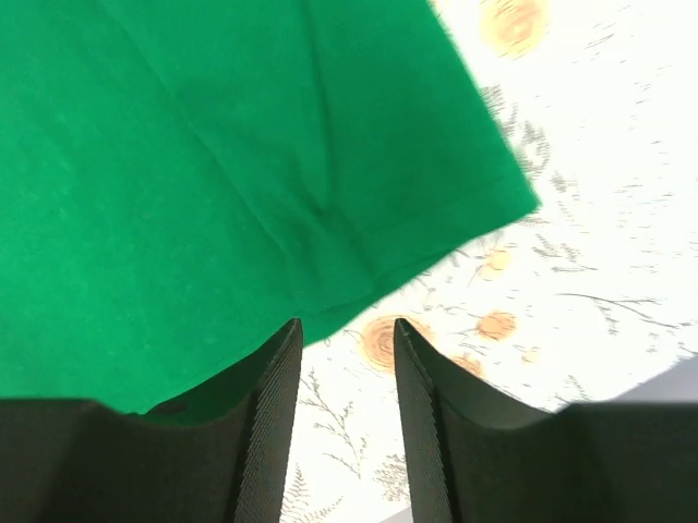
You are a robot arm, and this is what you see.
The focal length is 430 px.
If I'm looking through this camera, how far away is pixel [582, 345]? ~9.2 inches
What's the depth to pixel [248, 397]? ~3.0 inches
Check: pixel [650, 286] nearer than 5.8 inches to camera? No
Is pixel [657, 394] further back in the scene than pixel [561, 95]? Yes
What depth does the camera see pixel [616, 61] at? ~6.8 inches
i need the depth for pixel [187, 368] ~9.6 inches
